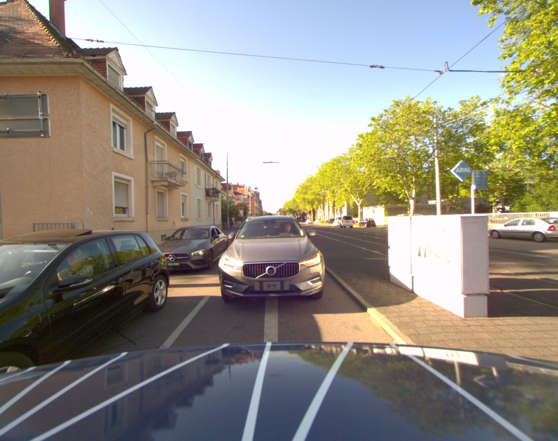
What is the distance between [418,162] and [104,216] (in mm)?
31928

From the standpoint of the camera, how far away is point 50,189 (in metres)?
8.85

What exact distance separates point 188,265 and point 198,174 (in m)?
19.3

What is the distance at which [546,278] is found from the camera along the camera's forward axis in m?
5.93

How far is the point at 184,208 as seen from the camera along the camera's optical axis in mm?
20532

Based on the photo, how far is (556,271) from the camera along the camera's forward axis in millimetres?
6682

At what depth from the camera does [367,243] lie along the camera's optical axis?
1451cm

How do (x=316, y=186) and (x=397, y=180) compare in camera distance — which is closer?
(x=397, y=180)

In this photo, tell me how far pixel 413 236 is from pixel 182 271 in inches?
233

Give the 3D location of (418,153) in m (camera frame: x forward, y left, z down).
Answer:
(27.91, -15.64, -7.54)

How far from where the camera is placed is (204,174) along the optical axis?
2623 cm

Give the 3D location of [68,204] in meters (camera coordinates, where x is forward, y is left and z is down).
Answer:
(8.92, 8.09, -0.61)

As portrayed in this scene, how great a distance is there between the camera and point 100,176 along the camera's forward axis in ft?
32.8

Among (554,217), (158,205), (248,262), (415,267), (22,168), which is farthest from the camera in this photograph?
(554,217)

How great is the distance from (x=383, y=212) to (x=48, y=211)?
43739 mm

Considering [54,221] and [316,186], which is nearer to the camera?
[54,221]

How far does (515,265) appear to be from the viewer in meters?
7.47

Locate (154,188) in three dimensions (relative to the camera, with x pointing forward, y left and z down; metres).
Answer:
(14.71, 7.79, -1.98)

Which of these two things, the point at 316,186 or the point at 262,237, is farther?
the point at 316,186

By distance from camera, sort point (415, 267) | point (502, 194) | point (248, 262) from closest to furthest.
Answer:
point (248, 262)
point (415, 267)
point (502, 194)

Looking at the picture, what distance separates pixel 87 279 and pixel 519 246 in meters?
17.6

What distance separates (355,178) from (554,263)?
33.8 metres

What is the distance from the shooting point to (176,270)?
22.3 feet
